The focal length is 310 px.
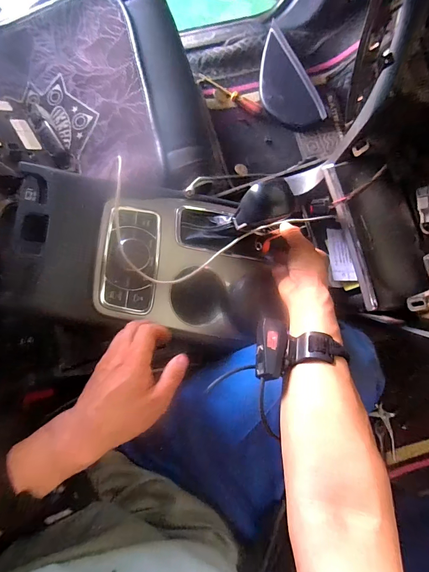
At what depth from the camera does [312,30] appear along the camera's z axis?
0.902 metres

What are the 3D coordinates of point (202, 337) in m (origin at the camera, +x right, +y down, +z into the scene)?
(-0.019, 0.077, 0.468)

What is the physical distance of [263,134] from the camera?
2.936 ft

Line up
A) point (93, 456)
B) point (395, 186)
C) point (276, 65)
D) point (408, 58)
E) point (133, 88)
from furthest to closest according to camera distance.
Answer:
point (276, 65), point (133, 88), point (395, 186), point (408, 58), point (93, 456)

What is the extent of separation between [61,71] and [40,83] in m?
0.050

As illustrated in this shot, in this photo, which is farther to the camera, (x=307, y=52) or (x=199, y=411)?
(x=307, y=52)

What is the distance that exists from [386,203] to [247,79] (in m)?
0.722

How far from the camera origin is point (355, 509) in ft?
0.845

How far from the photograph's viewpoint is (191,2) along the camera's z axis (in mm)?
1294

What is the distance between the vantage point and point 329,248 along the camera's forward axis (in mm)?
512

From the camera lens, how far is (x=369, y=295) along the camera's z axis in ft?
1.268

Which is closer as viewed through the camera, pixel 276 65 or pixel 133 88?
pixel 133 88

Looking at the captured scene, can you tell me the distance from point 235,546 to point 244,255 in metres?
0.392

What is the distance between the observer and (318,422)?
0.304 metres

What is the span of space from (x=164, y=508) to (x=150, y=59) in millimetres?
703

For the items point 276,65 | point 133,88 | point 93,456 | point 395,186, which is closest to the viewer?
point 93,456

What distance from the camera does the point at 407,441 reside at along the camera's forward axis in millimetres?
796

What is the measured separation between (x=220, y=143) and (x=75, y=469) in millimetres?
835

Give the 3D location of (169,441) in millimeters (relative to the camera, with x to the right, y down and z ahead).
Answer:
(-61, 210, 422)

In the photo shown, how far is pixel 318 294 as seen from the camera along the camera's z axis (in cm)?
39.1

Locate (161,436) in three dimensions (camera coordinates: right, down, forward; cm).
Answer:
(-7.2, 20.5, 42.5)

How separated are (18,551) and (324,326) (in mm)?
396

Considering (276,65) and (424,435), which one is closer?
(424,435)
